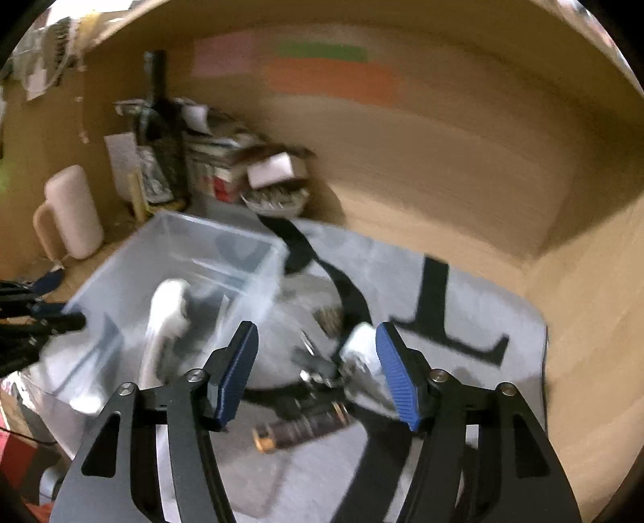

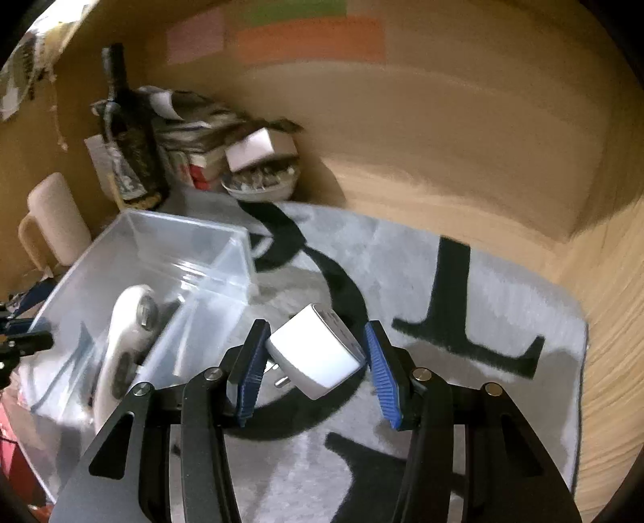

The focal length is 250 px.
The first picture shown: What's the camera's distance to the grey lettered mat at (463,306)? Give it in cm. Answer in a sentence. The range from the camera to the grey lettered mat at (463,306) is 28.9cm.
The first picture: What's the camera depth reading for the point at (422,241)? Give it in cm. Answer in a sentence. The picture puts the point at (422,241) at a depth of 39.7cm.
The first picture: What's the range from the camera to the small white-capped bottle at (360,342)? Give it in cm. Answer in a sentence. From the lens, the small white-capped bottle at (360,342) is about 21.1cm away.
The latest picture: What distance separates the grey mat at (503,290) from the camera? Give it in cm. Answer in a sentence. The depth of the grey mat at (503,290) is 21.8cm.
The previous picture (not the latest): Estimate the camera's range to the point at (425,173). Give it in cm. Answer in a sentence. The camera is separated from the point at (425,173) by 33.0cm.
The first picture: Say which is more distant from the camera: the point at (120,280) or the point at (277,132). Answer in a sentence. Out of the point at (120,280) and the point at (277,132), the one further from the camera is the point at (277,132).
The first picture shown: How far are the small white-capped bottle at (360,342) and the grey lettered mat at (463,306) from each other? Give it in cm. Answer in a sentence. distance from the small white-capped bottle at (360,342) to the grey lettered mat at (463,306) is roughly 17.7cm
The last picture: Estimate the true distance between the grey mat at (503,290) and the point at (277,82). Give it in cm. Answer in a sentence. The Euclidean distance from the grey mat at (503,290) to the point at (277,82) measures 39.0cm.
